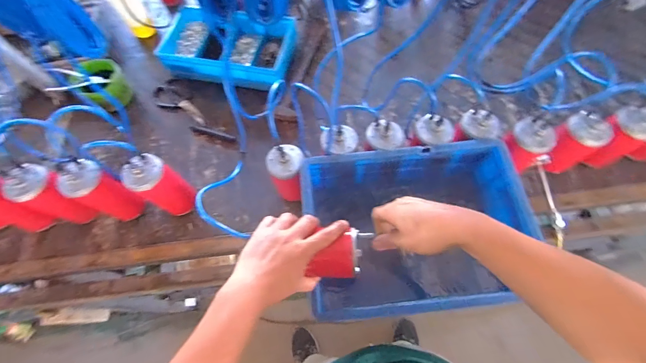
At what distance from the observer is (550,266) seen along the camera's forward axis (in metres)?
0.322

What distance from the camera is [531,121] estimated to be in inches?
23.70

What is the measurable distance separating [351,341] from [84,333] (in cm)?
115.1

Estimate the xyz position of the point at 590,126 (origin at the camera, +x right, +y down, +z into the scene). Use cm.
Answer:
(52.4, -10.8, 59.5)

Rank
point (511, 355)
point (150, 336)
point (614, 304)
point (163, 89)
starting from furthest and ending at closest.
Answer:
point (150, 336) → point (511, 355) → point (163, 89) → point (614, 304)

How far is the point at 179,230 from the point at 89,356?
111.6cm

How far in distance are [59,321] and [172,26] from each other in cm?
79.7

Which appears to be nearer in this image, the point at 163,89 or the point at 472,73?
the point at 472,73

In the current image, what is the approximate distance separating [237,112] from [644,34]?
3.943 feet

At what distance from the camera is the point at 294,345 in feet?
3.975

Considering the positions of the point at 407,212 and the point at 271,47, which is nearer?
the point at 407,212

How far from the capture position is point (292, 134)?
787 mm

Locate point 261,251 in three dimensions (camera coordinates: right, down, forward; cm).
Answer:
(-8.5, 9.7, 42.1)

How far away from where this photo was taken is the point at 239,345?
1.142 feet

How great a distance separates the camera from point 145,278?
2.136 feet

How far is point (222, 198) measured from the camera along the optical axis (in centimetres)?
72.4

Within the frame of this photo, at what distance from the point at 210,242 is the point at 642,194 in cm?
93.3

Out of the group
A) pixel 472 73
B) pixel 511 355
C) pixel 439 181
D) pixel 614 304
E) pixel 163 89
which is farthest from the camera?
pixel 511 355

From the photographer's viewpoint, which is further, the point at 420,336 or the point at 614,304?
the point at 420,336

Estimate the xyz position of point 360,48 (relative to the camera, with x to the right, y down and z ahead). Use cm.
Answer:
(10.6, -37.5, 85.7)

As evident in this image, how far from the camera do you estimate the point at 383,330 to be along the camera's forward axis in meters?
1.291

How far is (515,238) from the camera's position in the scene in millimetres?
342

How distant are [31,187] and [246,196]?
40.2cm
